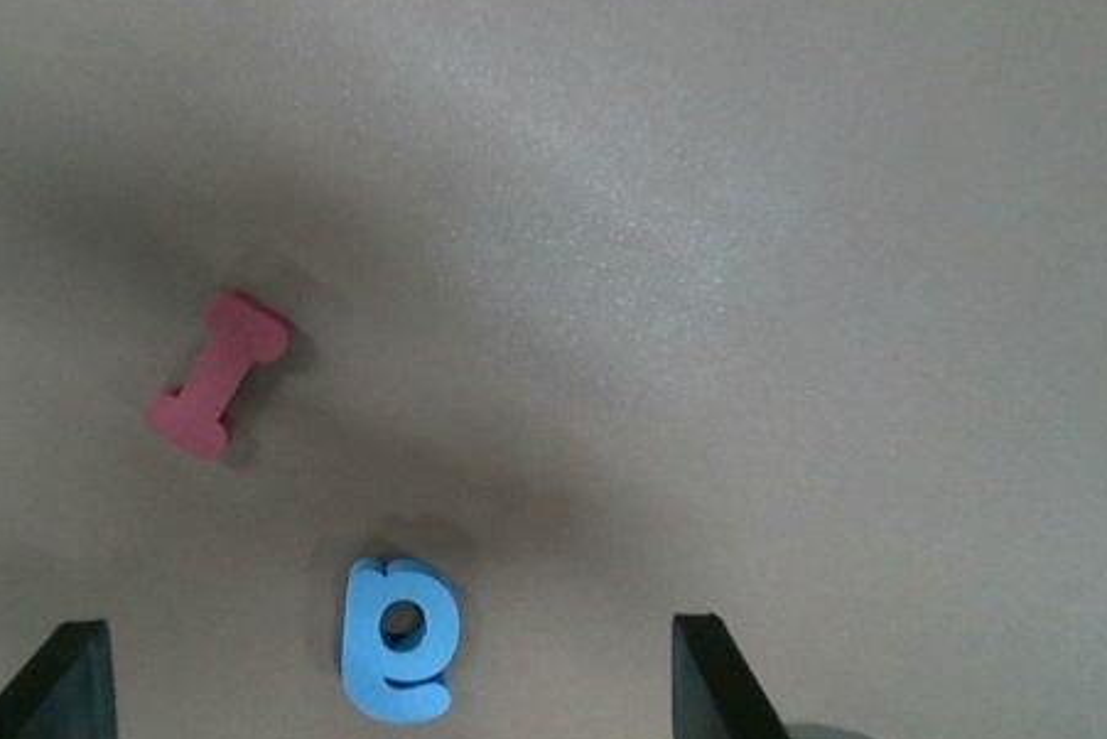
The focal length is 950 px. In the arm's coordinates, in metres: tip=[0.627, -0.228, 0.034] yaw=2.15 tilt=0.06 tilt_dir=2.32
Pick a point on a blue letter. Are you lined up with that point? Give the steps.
Blue letter: pixel (393, 676)
Going straight down, the gripper lands at: (393, 569)
Gap right in the image ≈ 0.000 m
Gap up in the image ≈ -0.022 m
Image right, in the arm's axes = (cos(yaw), sin(yaw)) = (cos(2.15), sin(2.15)) = (-0.547, 0.837)
Image up, in the arm's axes = (-sin(yaw), cos(yaw)) = (-0.837, -0.547)
Move = gap right × image right + gap up × image up = 0.000 × (-0.547, 0.837) + (-0.022) × (-0.837, -0.547) = (0.018, 0.012) m
Goal = tip + move = (0.627, -0.228) + (0.018, 0.012) = (0.645, -0.216) m
Length of the move = √(0.018² + 0.012²) = 0.022 m
Lined up (within 0.02 m)? 0.022 ≥ 0.02, so no
